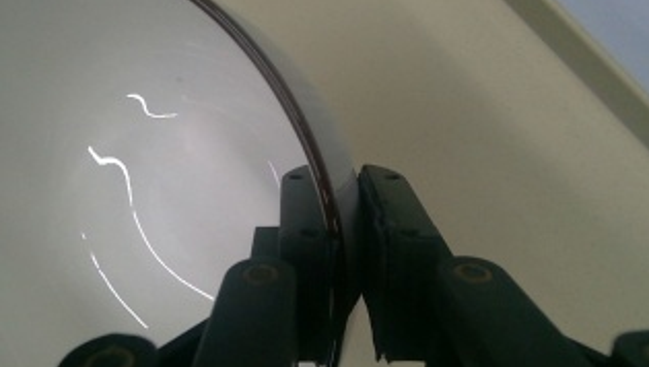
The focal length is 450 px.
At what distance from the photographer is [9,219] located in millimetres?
126

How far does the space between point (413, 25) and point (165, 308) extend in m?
0.14

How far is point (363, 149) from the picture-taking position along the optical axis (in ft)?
0.63

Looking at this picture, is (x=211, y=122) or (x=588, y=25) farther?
(x=588, y=25)

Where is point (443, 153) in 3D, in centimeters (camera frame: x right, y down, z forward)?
(4.8, -1.2, 18.4)

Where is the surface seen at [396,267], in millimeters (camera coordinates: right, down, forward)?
(12, 14, 74)

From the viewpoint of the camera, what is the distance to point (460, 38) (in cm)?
18.0

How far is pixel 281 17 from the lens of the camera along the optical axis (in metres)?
0.20

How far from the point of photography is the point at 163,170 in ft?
0.41

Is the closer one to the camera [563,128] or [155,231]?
[155,231]

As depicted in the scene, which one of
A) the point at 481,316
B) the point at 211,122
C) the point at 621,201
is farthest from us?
the point at 621,201

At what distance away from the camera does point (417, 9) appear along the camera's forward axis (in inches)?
7.21

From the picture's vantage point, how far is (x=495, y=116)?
179 millimetres

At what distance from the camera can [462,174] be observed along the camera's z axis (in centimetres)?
18.3

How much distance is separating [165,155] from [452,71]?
118 mm

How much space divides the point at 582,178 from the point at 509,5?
72mm

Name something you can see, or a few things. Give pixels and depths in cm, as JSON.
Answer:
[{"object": "bowl", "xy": [73, 194], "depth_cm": 12.3}]
